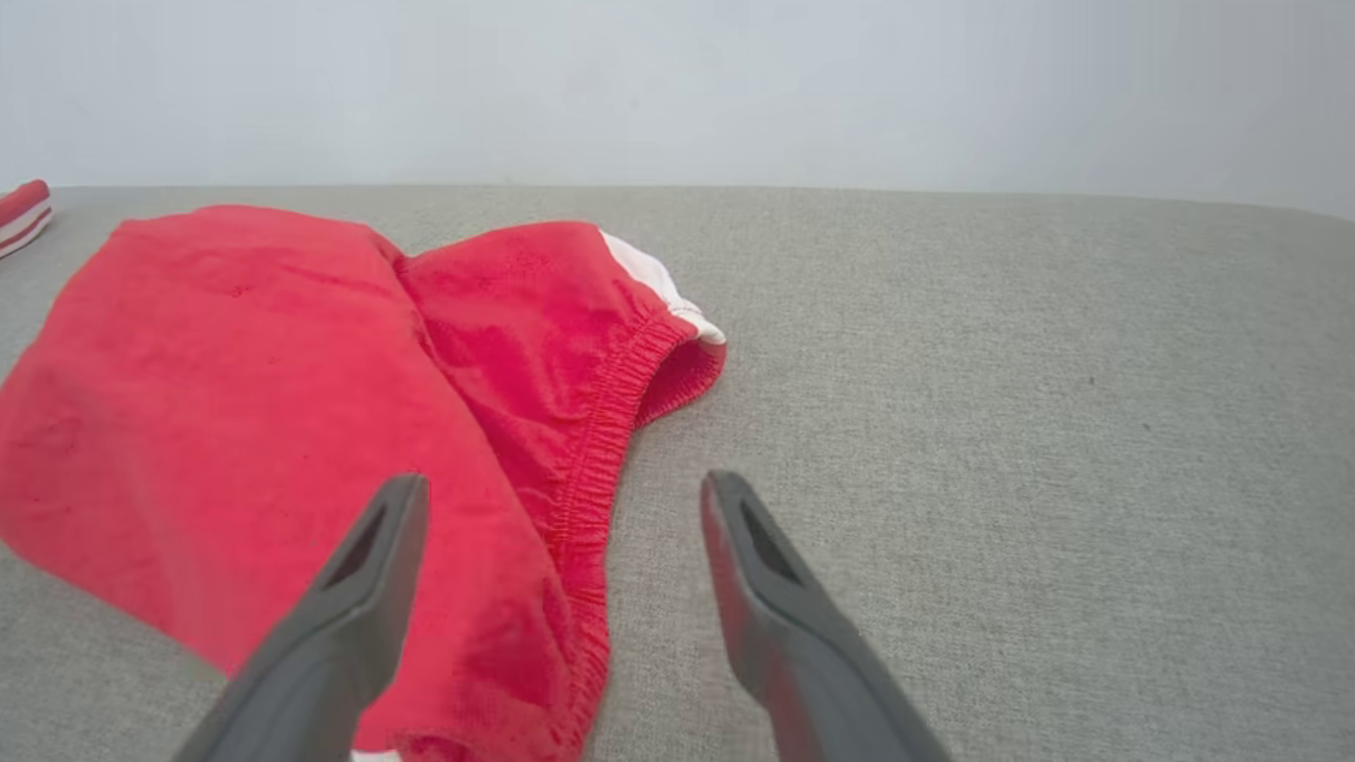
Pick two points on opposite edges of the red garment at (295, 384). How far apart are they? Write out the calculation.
Actual size ~ 19.4 cm
Edges: (96, 256), (604, 582)
Size in pixels = sqrt((604 - 96)**2 + (582 - 256)**2) = 604 px
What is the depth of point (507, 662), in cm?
14.6
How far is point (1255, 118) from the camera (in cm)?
42.5
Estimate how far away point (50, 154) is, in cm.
68.5
